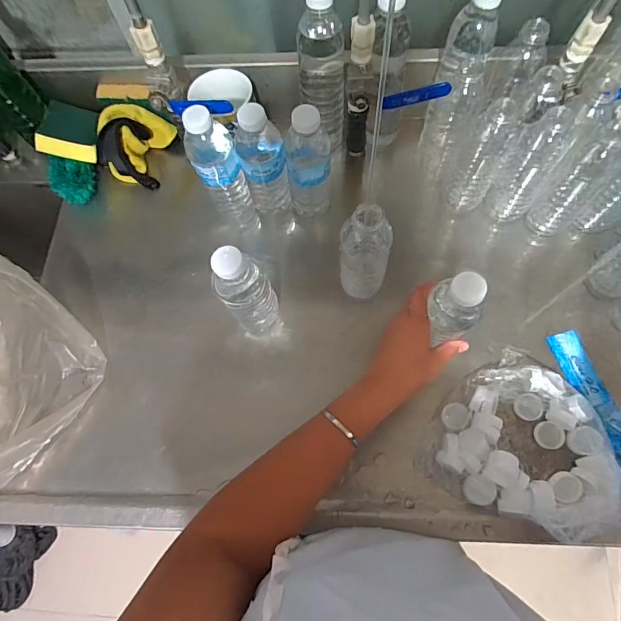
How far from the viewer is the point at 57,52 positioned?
736 millimetres

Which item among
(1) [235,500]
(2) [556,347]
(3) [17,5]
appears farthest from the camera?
(3) [17,5]

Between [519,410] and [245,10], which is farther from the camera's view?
[245,10]

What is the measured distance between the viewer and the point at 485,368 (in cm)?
52.0

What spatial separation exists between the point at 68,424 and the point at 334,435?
36.3cm

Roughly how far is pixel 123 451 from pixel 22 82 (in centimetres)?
53.9

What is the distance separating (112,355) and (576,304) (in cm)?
62.7

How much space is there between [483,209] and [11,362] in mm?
657

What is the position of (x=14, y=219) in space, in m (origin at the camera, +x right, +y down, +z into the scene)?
(-0.552, -0.170, 0.781)

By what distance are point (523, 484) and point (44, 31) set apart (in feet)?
3.208

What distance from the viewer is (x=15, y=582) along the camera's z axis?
124.2 centimetres

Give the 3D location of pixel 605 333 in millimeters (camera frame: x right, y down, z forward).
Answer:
(383, 30, 529)

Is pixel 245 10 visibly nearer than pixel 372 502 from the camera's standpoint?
No

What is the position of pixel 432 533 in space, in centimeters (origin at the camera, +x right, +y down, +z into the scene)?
(13.4, 24.4, 44.8)

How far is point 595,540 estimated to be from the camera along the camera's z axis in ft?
1.388

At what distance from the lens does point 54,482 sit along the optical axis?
1.726 ft

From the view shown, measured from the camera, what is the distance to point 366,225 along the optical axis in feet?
1.372

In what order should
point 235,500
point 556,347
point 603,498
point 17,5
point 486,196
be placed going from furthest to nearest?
point 17,5, point 486,196, point 556,347, point 603,498, point 235,500

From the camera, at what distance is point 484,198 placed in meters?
0.590

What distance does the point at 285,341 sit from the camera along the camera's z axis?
558 millimetres

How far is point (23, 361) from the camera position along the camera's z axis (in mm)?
507

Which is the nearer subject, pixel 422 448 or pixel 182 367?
pixel 422 448

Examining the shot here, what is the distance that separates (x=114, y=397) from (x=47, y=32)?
0.629 meters
